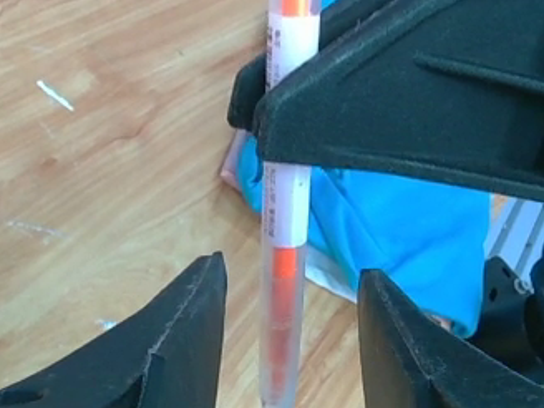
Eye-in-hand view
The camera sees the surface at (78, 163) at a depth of 0.383 meters.
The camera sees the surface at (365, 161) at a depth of 0.129 meters.
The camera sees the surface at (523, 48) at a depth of 0.133 meters.
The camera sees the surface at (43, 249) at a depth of 0.348 meters.
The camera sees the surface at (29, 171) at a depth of 0.363 meters.
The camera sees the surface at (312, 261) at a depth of 0.440 meters.
